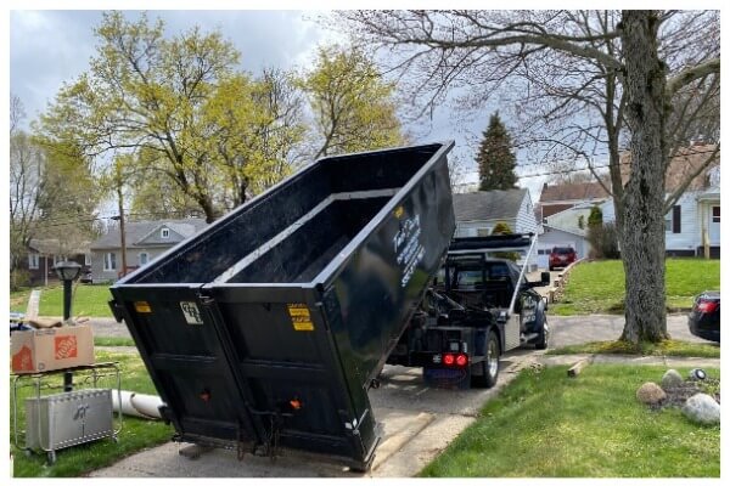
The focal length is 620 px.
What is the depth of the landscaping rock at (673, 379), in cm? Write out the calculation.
Endpoints: (661, 380), (683, 380)
Real span: about 24.0 cm
Apparent span = 683 - 661 = 22 px
Distance from the camera = focal length * real span / apparent span = 620 * 24.0 / 22 = 676.4 cm
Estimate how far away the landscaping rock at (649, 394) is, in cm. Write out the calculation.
Endpoints: (636, 394), (666, 394)
Real span: about 30.0 cm
Apparent span = 666 - 636 = 30 px
Distance from the camera = focal length * real span / apparent span = 620 * 30.0 / 30 = 620.0 cm
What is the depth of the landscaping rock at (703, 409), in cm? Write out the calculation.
Endpoints: (682, 409), (720, 409)
Real span: about 32.8 cm
Apparent span = 720 - 682 = 38 px
Distance from the camera = focal length * real span / apparent span = 620 * 32.8 / 38 = 535.2 cm
